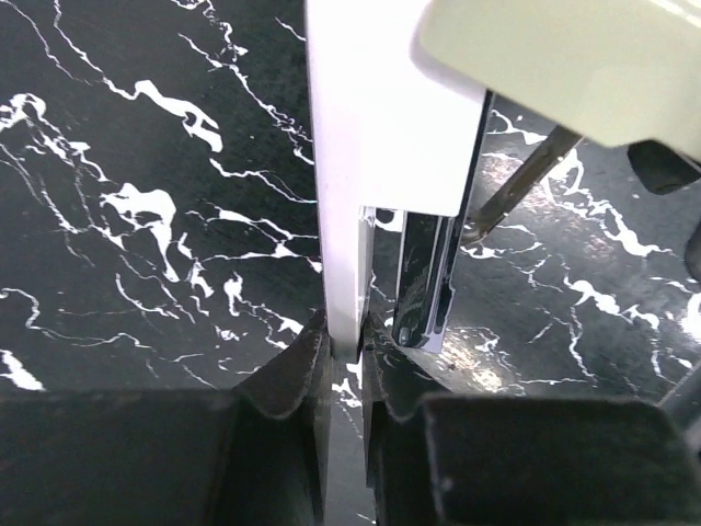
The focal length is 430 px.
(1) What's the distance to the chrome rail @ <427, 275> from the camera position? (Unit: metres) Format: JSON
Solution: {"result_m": 0.111}
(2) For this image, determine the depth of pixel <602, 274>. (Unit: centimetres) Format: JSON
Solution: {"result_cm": 22.4}
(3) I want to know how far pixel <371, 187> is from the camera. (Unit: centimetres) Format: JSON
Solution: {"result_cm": 7.9}
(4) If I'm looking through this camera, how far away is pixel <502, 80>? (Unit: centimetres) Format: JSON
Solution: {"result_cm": 5.9}
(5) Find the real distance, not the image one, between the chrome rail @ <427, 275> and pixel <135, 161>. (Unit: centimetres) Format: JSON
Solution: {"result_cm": 18.1}
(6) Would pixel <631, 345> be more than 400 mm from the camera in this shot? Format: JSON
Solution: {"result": false}
